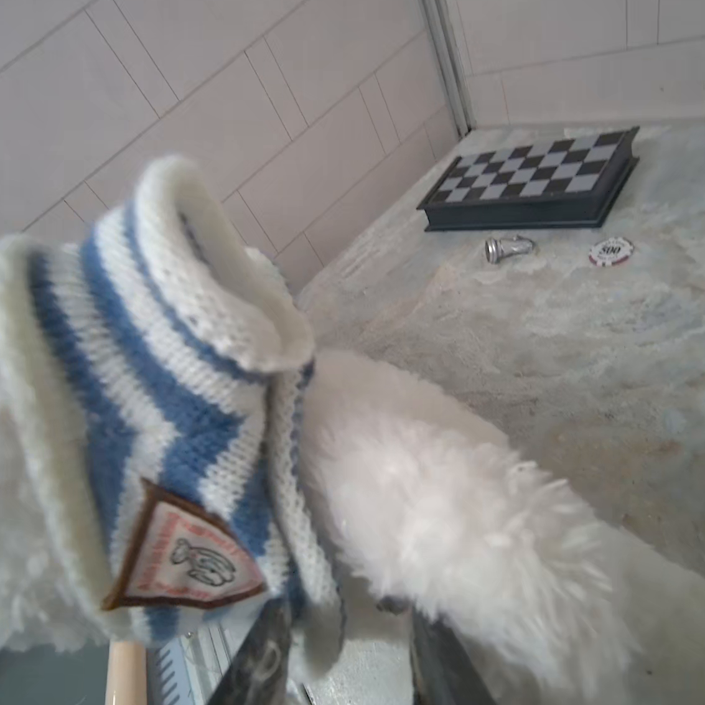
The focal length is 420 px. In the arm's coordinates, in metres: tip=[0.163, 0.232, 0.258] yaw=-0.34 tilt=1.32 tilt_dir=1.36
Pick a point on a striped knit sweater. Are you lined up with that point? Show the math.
Striped knit sweater: pixel (153, 340)
Spot straight below the gripper: (336, 623)
Offset right in the image ≈ -0.010 m
Offset up in the image ≈ 0.032 m
Image right, in the arm's axes = (cos(yaw), sin(yaw)) = (cos(-0.34), sin(-0.34)) = (0.943, -0.333)
Image up, in the arm's axes = (-sin(yaw), cos(yaw)) = (0.333, 0.943)
Move = offset right × image right + offset up × image up = -0.010 × (0.943, -0.333) + 0.032 × (0.333, 0.943) = (0.001, 0.034) m
New position = tip + move = (0.163, 0.232) + (0.001, 0.034) = (0.164, 0.266) m
Length of the move = √(0.001² + 0.034²) = 0.034 m
Lined up (within 0.02 m)? 0.034 ≥ 0.02, so no
